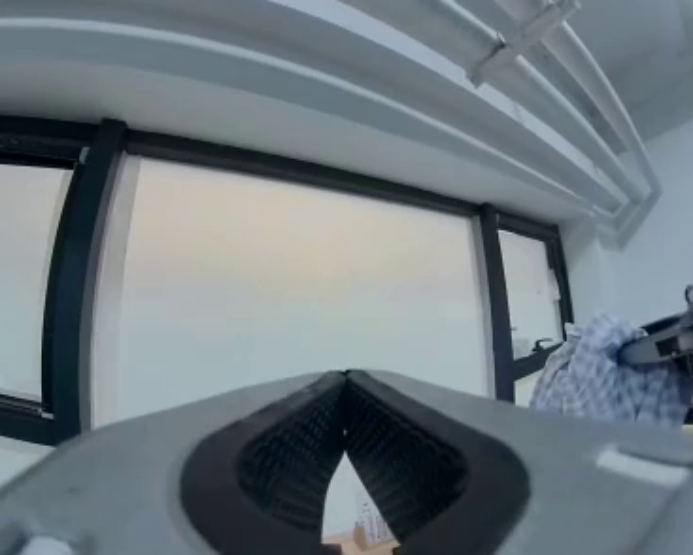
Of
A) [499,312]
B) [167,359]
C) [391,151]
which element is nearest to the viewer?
[167,359]

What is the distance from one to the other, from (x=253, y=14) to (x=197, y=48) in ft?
0.59

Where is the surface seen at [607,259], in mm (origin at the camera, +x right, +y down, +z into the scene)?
(1941, -74, 1702)

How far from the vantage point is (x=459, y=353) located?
125.3cm

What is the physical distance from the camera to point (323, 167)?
987mm

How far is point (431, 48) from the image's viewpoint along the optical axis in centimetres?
65.2

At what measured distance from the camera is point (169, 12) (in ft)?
1.60

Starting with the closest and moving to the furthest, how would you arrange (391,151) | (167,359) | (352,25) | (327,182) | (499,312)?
(352,25) < (167,359) < (391,151) < (327,182) < (499,312)

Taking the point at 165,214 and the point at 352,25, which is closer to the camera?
the point at 352,25

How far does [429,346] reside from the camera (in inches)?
46.28

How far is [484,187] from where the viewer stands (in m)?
1.19

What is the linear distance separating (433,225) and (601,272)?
1.32 m

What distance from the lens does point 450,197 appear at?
1289mm

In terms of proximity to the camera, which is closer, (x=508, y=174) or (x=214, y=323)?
(x=214, y=323)

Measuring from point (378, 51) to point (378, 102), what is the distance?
160 mm

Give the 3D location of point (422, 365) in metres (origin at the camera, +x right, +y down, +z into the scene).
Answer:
(0.306, 0.363, 1.144)

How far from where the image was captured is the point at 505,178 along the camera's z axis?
1094 mm

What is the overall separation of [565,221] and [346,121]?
1.86m

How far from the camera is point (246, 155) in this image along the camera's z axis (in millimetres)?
856

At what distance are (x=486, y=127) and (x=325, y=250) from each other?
0.86 meters

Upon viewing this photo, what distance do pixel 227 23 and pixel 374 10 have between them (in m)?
0.41

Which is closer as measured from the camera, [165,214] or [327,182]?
[165,214]

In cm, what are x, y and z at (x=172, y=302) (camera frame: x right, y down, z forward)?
(-50.7, 8.5, 76.8)
